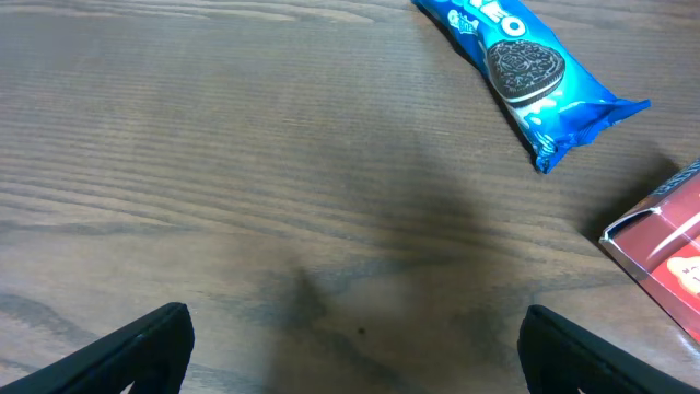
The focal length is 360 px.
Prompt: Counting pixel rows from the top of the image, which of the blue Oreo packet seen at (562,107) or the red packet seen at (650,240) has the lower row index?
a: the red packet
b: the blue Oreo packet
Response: b

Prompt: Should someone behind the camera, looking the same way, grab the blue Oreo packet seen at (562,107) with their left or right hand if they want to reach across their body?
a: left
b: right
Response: a

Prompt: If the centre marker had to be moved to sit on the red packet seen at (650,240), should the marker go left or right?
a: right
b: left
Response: a

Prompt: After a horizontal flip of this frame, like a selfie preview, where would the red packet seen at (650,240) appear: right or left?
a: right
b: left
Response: b

